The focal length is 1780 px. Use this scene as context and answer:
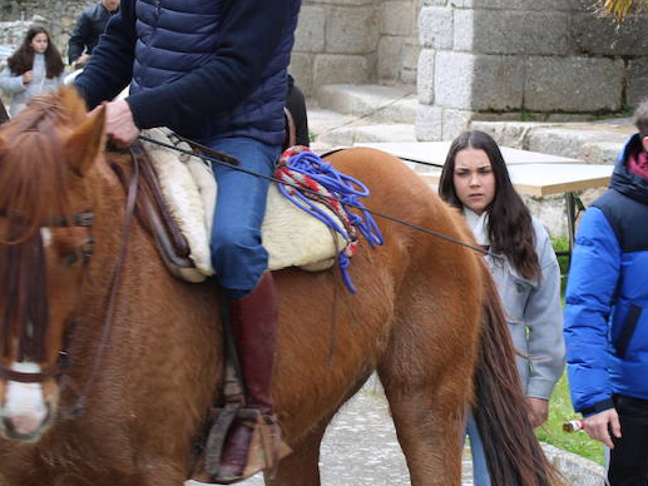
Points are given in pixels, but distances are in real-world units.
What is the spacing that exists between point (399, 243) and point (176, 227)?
3.36ft

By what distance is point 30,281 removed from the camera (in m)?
3.96

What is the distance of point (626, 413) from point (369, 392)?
4.87 meters

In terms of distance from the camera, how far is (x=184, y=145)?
4804 millimetres

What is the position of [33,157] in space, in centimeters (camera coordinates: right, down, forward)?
(-64, -19, 398)

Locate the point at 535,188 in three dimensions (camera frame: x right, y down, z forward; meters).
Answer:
(1.30, -0.34, 10.93)

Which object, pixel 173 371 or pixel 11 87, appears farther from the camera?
pixel 11 87

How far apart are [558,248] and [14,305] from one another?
9.23 m

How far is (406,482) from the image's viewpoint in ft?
27.5

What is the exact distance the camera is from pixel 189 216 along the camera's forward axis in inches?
181

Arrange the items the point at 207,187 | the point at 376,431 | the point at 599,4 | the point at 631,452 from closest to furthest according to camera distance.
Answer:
the point at 207,187 < the point at 631,452 < the point at 376,431 < the point at 599,4

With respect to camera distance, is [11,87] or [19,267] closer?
[19,267]

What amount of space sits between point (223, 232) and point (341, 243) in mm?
519

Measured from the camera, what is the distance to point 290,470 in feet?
17.7

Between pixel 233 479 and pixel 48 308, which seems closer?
pixel 48 308

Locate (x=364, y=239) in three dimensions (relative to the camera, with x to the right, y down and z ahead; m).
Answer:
(0.12, -0.01, 5.19)

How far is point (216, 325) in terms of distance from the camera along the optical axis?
4688mm

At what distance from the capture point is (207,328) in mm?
4646

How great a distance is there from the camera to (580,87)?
1515 cm

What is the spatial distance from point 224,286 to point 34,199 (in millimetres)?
776

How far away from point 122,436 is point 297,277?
2.66 ft

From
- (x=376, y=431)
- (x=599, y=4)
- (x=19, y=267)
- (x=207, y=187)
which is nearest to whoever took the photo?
(x=19, y=267)

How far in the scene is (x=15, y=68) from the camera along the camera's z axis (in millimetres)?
14695
